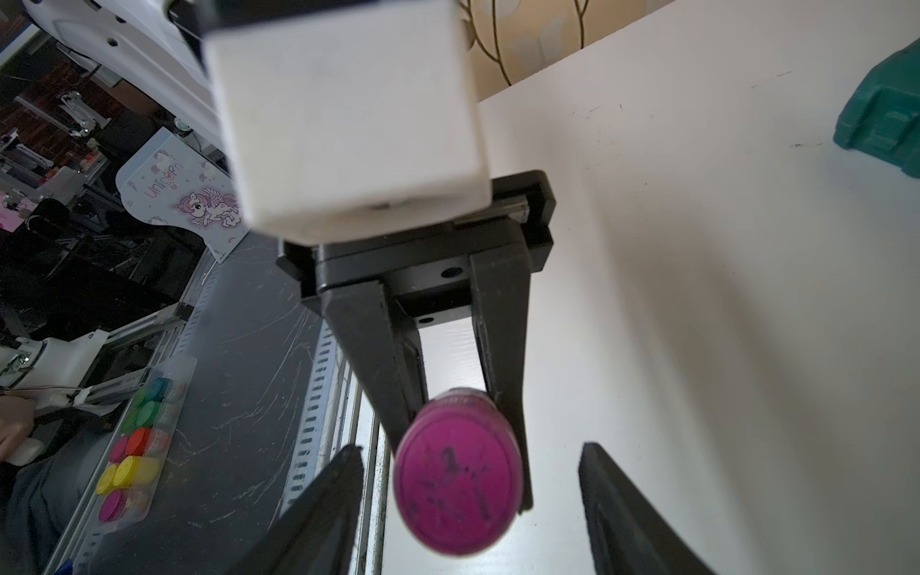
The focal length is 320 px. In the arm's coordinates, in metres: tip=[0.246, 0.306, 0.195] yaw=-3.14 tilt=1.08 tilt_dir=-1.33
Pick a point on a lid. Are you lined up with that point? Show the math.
Lid: pixel (458, 492)
Going straight down, the gripper lands at: (466, 466)
Gap right in the image: about 0.003 m
Gap up in the image: about -0.006 m
Image right, in the arm's axes = (cos(yaw), sin(yaw)) = (cos(-3.14), sin(-3.14)) = (-1.000, -0.002)
Image up, in the arm's axes = (-sin(yaw), cos(yaw)) = (0.002, -1.000)
Move = gap right * image right + gap up * image up = 0.003 * (-1.000, -0.002) + (-0.006) * (0.002, -1.000) = (-0.003, 0.006) m
New position = tip + move = (0.246, 0.306) + (-0.003, 0.006) = (0.243, 0.312) m
Length of the move = sqrt((-0.003)^2 + 0.006^2) = 0.007 m
Lined up (within 0.02 m)? 0.007 < 0.02, so yes
